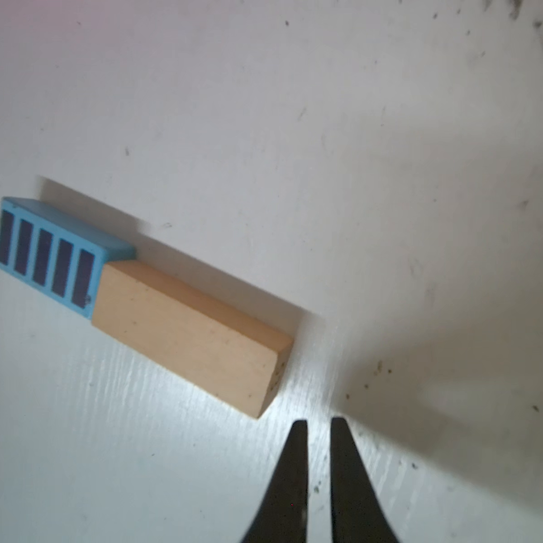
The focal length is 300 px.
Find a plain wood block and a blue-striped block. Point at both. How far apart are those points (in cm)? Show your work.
Plain wood block: pixel (193, 336), depth ≈ 10.6 cm
Blue-striped block: pixel (47, 256), depth ≈ 11.9 cm
Gap in the image plane ≈ 6.8 cm
Depth gap = 11.9 − 10.6 = 1.3 cm
Total distance = √(gap in the image plane² + depth gap²) = √(6.8² + 1.3²) = 6.9 cm
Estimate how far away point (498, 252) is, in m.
0.095
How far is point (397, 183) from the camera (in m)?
0.100
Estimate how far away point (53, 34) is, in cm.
12.8
